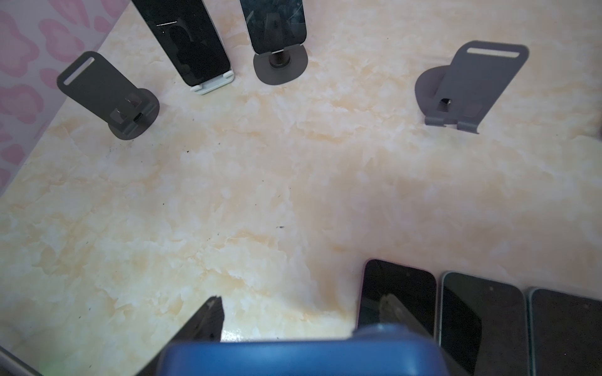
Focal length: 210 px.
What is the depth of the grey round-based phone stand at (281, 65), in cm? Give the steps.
True span ~ 8.1 cm
Opposite edges: (255, 72), (308, 60)
Span in pixels = sqrt((308 - 255)**2 + (72 - 60)**2) = 54 px
Distance = focal length * true span / span in pixels = 210 * 8.1 / 54 = 31.5 cm
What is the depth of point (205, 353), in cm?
5.2
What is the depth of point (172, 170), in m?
0.29
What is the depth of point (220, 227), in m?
0.26
